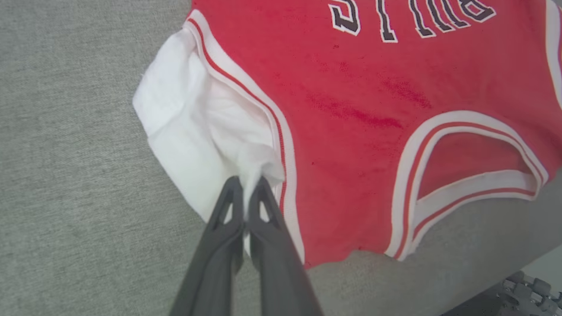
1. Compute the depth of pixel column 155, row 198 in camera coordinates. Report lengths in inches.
Roughly 6.1 in from the viewpoint.
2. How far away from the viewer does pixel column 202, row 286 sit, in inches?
I'd say 2.5 in.
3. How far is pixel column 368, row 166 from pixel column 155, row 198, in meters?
~0.132 m
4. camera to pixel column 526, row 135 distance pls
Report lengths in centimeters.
Maybe 23.8 cm.
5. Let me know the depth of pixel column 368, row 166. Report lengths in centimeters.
19.2 cm or so.
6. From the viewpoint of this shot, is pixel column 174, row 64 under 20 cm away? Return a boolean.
true
